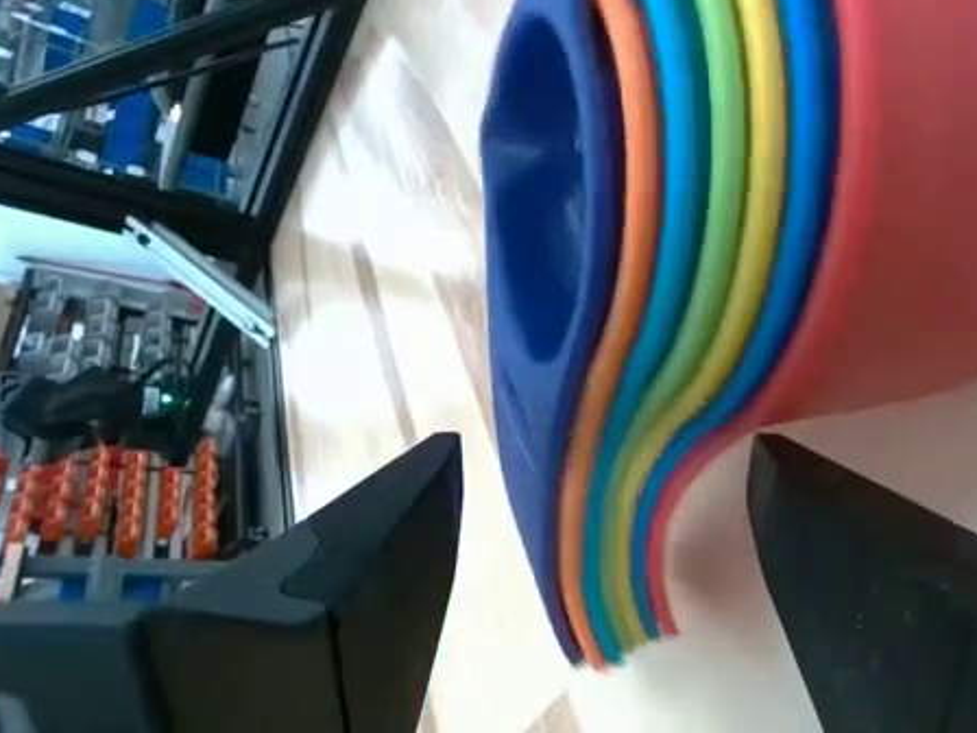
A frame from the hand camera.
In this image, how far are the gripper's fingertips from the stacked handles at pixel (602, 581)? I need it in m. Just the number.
0.018
